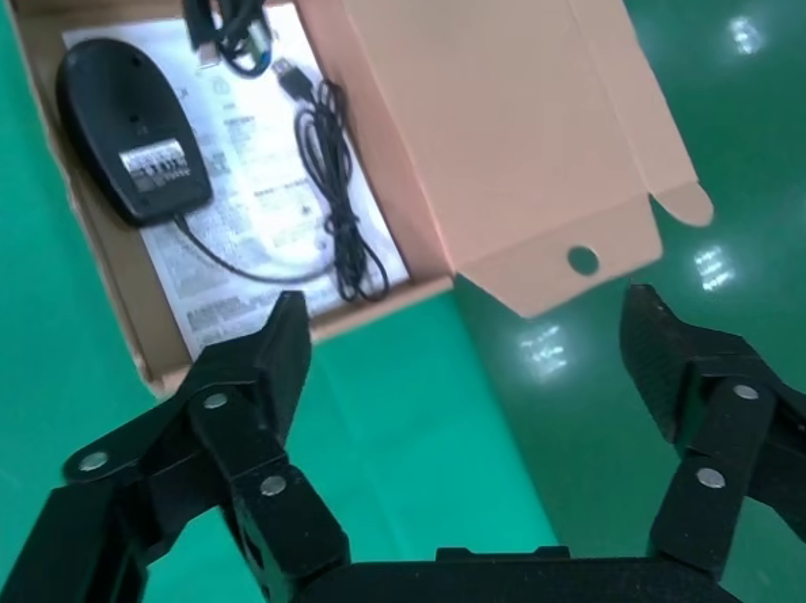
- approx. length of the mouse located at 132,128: 10.6 centimetres
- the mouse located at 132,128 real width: 6.2 centimetres
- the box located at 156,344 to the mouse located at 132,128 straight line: 12.2 centimetres
